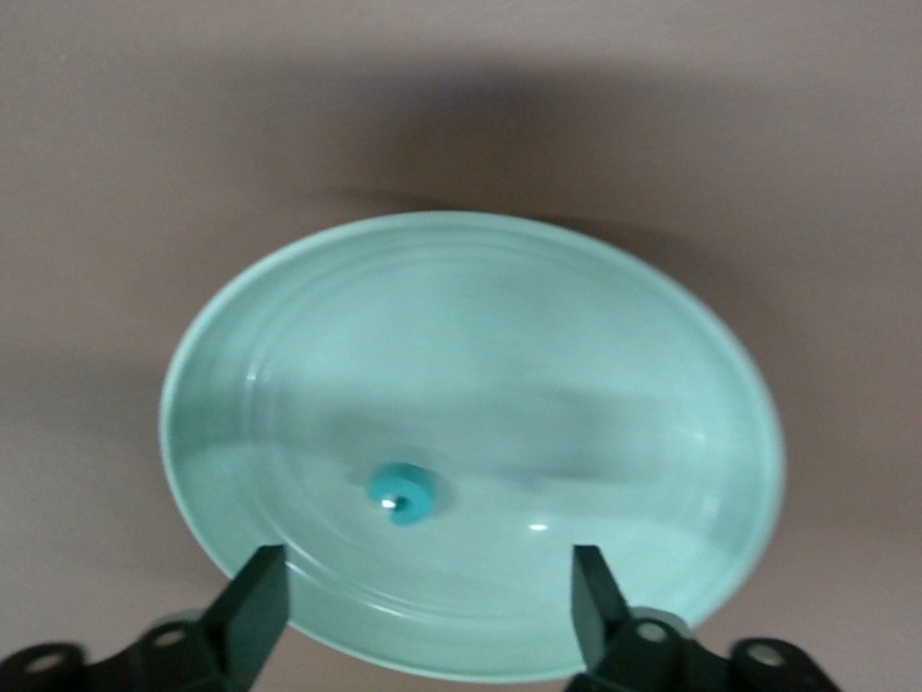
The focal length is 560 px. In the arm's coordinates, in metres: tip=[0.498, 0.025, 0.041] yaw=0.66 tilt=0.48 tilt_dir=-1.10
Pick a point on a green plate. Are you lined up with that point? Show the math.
Green plate: at (576, 361)
Spot straight below the gripper: (448, 460)
Offset right in the picture ≈ 0.043 m
Offset up in the picture ≈ 0.044 m
Picture right, in the arm's axes = (cos(yaw), sin(yaw)) = (cos(0.66), sin(0.66)) = (0.790, 0.613)
Picture up, in the arm's axes = (-sin(yaw), cos(yaw)) = (-0.613, 0.790)
Move = offset right × picture right + offset up × picture up = 0.043 × (0.790, 0.613) + 0.044 × (-0.613, 0.790) = (0.007, 0.061) m
New position = tip + move = (0.498, 0.025) + (0.007, 0.061) = (0.505, 0.086) m
Distance to move = √(0.007² + 0.061²) = 0.061 m
Lined up (within 0.02 m)? 0.061 ≥ 0.02, so no
